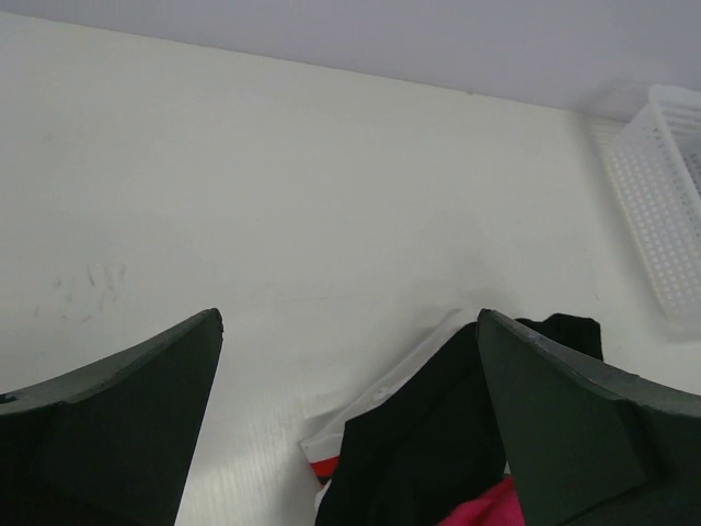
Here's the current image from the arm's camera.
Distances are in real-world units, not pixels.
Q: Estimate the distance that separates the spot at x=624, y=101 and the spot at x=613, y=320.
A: 14.1 in.
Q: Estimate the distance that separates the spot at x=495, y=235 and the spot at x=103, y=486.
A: 18.3 in.
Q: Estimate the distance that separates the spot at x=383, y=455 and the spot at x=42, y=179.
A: 12.3 in.
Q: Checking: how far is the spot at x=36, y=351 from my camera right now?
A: 10.9 in.
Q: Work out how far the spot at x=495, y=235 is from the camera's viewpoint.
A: 19.2 in.
